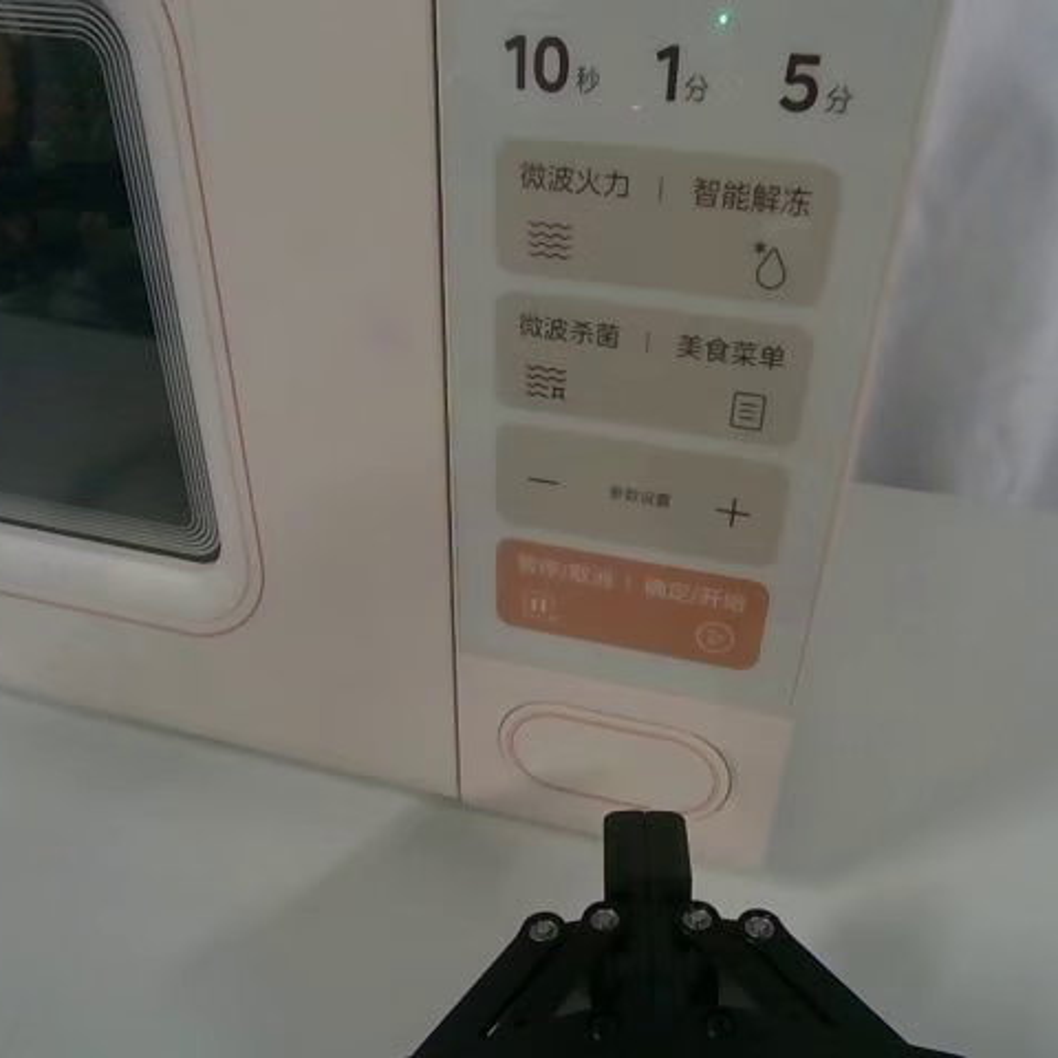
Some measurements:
how long the button at 574,750 in real life
(in m) Number only.
0.06
